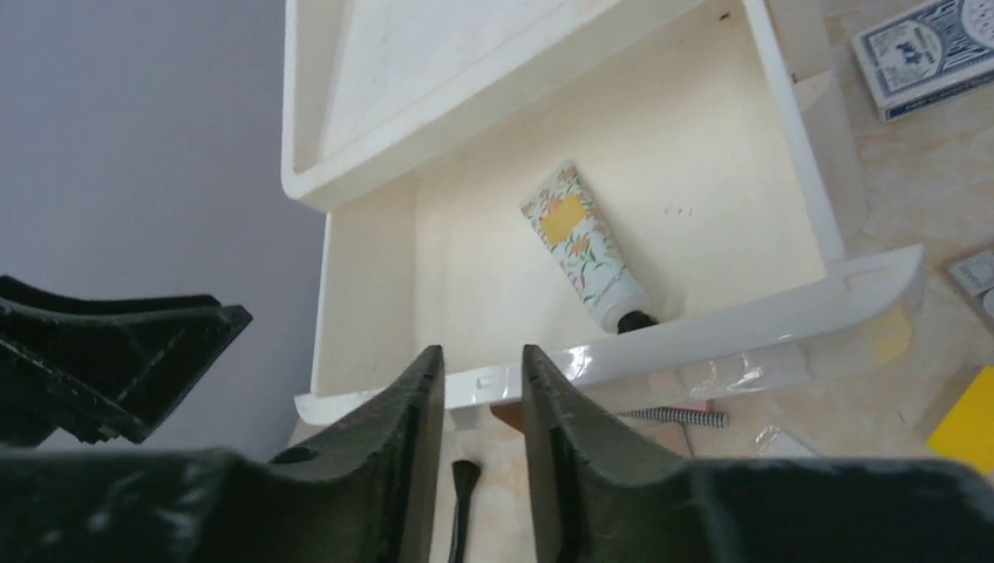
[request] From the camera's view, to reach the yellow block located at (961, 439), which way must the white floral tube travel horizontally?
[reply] Right
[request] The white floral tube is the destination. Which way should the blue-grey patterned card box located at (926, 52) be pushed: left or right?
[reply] Left
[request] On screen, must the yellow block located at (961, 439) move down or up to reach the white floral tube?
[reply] Up
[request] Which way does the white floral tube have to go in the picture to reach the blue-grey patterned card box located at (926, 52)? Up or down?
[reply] Up
